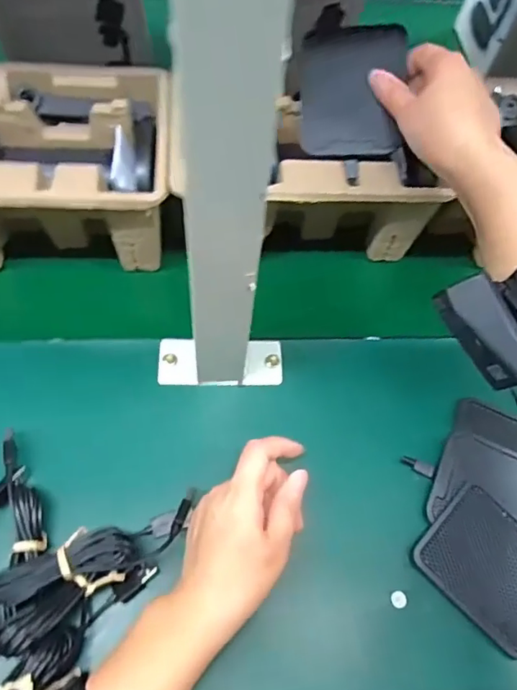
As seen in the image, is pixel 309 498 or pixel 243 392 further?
pixel 243 392

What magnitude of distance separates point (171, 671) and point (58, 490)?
15.9 cm

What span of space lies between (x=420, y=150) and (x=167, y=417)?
0.287 metres

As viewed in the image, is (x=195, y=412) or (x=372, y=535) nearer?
(x=372, y=535)

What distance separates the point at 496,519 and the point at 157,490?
262mm

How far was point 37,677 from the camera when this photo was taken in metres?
0.304

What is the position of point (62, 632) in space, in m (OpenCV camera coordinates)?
(-0.119, 0.175, 0.325)

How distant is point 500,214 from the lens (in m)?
0.338

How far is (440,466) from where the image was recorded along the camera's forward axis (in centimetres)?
40.7

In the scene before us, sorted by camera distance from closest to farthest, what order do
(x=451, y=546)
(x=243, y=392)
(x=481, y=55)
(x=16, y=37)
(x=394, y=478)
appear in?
(x=451, y=546) → (x=394, y=478) → (x=243, y=392) → (x=16, y=37) → (x=481, y=55)

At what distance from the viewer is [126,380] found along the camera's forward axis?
0.447 m

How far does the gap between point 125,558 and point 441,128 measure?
0.346 metres

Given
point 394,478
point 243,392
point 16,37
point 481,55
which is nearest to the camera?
point 394,478

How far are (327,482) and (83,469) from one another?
19.4 centimetres

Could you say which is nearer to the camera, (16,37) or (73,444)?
(73,444)

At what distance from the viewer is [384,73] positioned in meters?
0.405

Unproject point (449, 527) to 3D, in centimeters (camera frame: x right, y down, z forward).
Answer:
(13.8, 13.2, 38.6)

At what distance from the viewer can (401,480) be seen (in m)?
0.420

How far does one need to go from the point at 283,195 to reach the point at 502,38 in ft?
1.310

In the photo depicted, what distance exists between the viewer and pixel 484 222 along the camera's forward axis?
1.132ft

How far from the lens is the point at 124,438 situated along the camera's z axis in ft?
1.431

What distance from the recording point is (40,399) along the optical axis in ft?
1.364

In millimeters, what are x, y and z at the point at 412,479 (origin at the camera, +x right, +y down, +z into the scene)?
(120, 105, 417)
